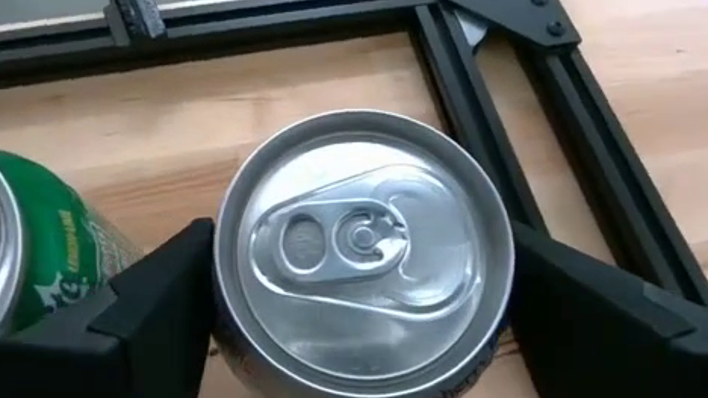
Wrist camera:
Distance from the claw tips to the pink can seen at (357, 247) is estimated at 0.020 m.
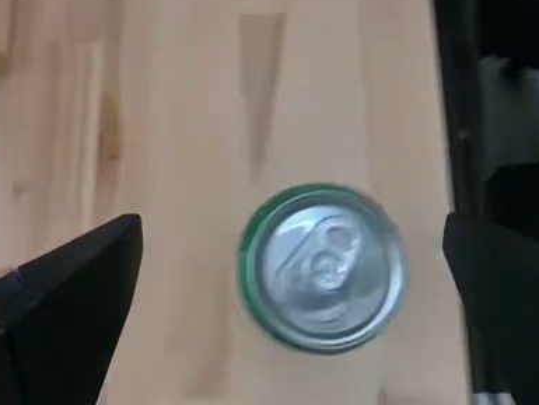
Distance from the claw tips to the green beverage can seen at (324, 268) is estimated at 0.058 m.
